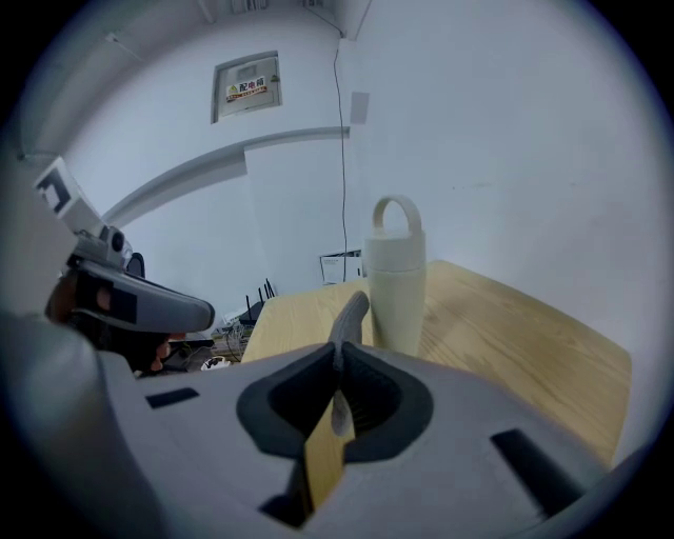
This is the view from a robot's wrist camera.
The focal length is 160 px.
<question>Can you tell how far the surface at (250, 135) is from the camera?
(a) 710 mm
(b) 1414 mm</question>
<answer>a</answer>
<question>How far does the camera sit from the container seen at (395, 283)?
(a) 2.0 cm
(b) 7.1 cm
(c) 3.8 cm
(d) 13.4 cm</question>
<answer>d</answer>
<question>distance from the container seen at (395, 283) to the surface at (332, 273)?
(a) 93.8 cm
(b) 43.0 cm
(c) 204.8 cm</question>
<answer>a</answer>
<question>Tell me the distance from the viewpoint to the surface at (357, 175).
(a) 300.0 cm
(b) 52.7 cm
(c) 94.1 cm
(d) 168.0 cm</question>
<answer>c</answer>
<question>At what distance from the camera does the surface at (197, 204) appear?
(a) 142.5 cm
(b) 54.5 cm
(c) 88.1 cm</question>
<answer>c</answer>
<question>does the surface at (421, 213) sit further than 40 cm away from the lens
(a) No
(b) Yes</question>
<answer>b</answer>
